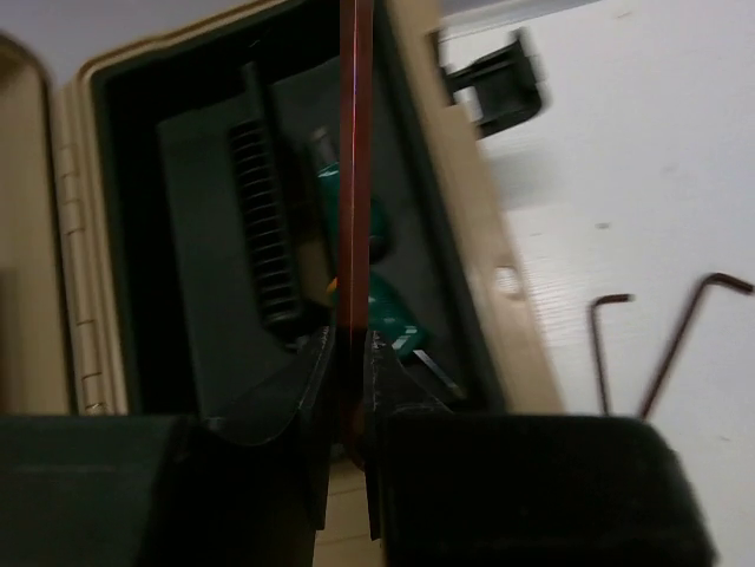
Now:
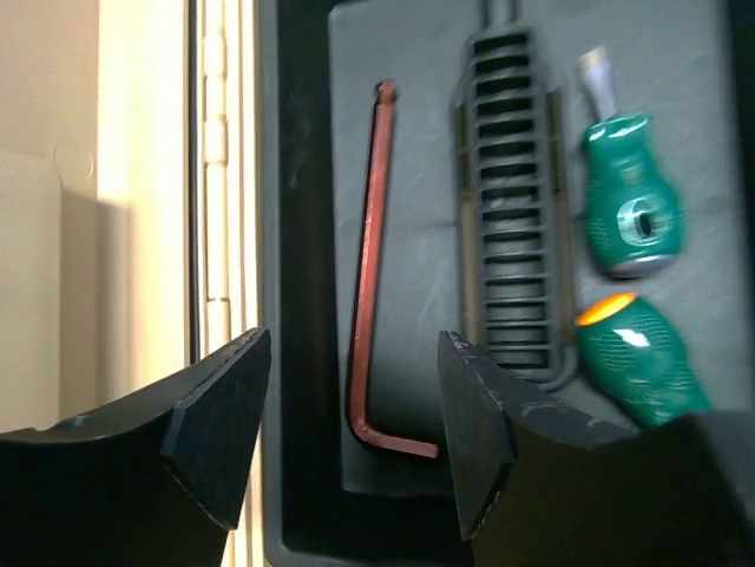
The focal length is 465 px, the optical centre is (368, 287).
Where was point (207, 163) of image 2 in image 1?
[68, 233]
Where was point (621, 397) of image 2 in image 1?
hidden
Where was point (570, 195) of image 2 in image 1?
[320, 215]
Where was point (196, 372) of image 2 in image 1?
on the gripper
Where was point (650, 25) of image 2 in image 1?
hidden
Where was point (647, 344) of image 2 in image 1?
hidden
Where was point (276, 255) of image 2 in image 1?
[125, 285]
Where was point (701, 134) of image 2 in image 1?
[388, 165]
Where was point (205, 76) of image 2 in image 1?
[62, 176]
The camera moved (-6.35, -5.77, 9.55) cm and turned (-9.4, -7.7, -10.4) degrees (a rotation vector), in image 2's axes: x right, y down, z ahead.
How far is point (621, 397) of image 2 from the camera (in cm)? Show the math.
Match in image 1: hidden, so can't triangulate
Depth by eye ~ 17.2 cm
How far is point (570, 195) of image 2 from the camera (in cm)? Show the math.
Match in image 1: (320, 215)
Lens distortion: small
Without the rotation = (320, 215) rotated by (9.4, 7.7, 10.4) degrees = (403, 133)
Shift in x = 403 - 570 = -167 px
Pixels from centre = 403 - 368 = 35 px
Depth = (focal length * move right - pixels from centre * move ahead) / shift = (465 * (-6.35) - 35 * 9.55) / (-167) = (-2952.75 - 334.25) / (-167) = -3287 / (-167) = 19.7 cm
